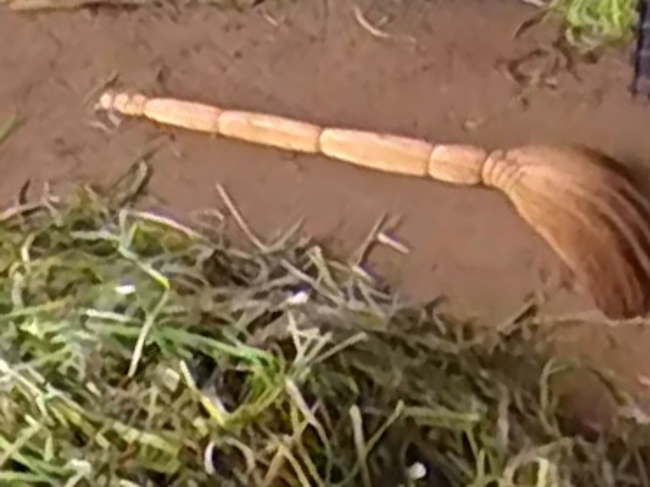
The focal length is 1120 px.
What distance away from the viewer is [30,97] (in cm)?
178.9

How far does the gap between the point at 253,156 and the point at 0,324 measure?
60.7 cm

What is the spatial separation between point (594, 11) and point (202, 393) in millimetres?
1129

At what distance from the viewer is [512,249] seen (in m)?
1.376

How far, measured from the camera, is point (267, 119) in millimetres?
1605

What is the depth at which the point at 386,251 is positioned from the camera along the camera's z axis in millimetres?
1406

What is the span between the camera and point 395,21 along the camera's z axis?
1.944 m

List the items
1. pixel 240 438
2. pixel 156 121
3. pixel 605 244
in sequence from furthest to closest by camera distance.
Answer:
pixel 156 121, pixel 605 244, pixel 240 438

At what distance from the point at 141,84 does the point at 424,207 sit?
22.69 inches

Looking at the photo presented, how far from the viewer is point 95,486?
2.878ft

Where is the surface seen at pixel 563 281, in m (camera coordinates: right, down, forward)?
(0.278, 0.043, 1.329)

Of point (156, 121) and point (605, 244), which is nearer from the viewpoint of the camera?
point (605, 244)

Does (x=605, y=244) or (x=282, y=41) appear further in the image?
(x=282, y=41)

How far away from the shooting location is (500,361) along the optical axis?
47.23 inches

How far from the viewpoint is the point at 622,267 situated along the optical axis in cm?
132.3

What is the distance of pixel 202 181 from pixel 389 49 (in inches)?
17.90

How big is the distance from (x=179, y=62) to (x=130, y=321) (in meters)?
0.884

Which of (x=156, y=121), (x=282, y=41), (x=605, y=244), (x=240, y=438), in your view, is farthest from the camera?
(x=282, y=41)

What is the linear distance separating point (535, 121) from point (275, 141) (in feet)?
1.224

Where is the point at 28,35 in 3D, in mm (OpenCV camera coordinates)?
(-533, -374, 1971)

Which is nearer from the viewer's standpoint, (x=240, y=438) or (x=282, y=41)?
(x=240, y=438)

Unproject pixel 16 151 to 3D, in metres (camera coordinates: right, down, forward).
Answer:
(-0.469, -0.140, 1.669)

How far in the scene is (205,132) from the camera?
163.0cm
